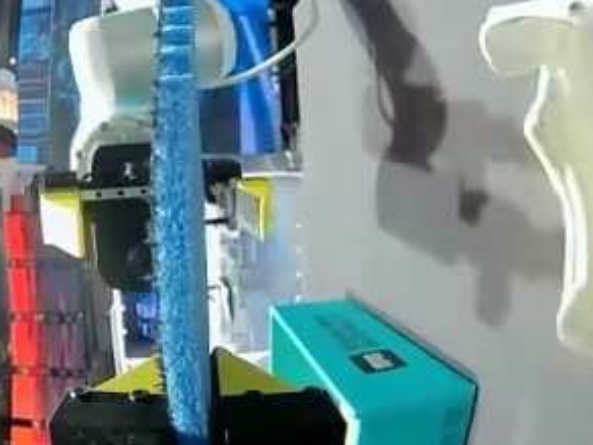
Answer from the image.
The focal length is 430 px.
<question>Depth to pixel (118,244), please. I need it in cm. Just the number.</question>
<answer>28.6</answer>
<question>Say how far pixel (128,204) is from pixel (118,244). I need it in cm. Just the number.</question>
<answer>3.5</answer>
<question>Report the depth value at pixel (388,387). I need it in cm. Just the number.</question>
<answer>41.7</answer>
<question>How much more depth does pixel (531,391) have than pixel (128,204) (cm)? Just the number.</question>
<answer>5.3</answer>
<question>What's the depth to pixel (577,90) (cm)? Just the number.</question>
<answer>19.1</answer>
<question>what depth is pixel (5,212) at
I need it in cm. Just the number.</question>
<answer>552.6</answer>
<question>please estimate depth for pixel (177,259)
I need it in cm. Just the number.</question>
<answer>7.4</answer>
